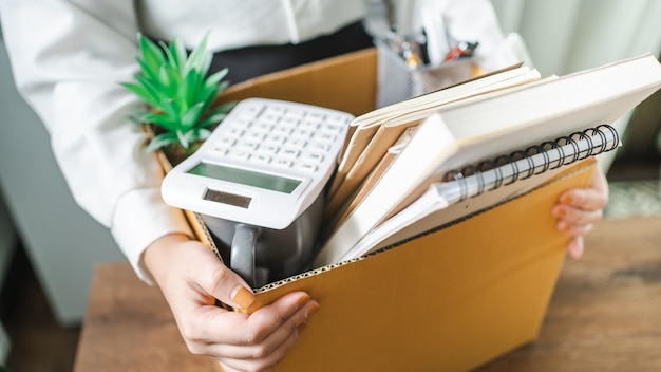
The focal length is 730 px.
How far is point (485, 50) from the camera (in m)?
0.67
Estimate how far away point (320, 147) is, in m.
0.54
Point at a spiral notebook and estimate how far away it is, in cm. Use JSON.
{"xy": [486, 186], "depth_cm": 42.8}
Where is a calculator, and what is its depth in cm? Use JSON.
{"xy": [261, 164], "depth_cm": 52.8}
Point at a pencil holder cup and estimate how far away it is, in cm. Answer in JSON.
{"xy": [414, 76], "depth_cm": 64.2}
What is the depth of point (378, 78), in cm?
71.0
